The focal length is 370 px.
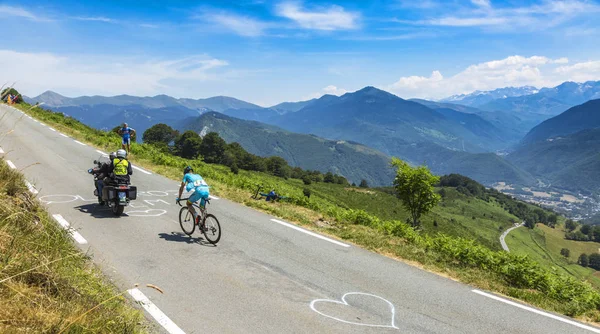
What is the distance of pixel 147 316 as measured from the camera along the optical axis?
235 inches

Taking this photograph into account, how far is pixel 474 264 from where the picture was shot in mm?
9828

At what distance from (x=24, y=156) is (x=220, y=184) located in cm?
1124

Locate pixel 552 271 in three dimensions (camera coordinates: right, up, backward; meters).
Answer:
(7.38, -3.06, -10.77)

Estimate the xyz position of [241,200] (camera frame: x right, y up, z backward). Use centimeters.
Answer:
(-241, -138, -1518)

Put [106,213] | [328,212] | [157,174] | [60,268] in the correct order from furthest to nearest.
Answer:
1. [157,174]
2. [328,212]
3. [106,213]
4. [60,268]

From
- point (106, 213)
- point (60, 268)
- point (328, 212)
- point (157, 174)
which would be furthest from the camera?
point (157, 174)

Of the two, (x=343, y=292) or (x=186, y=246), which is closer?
(x=343, y=292)

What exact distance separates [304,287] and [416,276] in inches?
114

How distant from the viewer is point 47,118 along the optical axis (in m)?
40.6

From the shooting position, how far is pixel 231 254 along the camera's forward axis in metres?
9.09

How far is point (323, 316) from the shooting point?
638 centimetres

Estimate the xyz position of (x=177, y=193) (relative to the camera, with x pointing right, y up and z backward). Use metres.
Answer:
(-5.14, -1.11, -15.47)

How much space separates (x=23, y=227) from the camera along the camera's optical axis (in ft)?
19.8

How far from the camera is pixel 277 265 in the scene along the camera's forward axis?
28.1 ft

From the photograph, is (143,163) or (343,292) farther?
(143,163)

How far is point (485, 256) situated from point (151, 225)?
9484mm

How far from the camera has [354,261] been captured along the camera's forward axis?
928cm

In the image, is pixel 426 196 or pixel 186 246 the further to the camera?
pixel 426 196

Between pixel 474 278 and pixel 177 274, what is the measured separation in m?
6.86

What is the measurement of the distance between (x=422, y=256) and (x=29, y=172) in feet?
54.7

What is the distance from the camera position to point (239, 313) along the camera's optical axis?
247 inches

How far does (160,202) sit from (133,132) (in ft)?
37.9
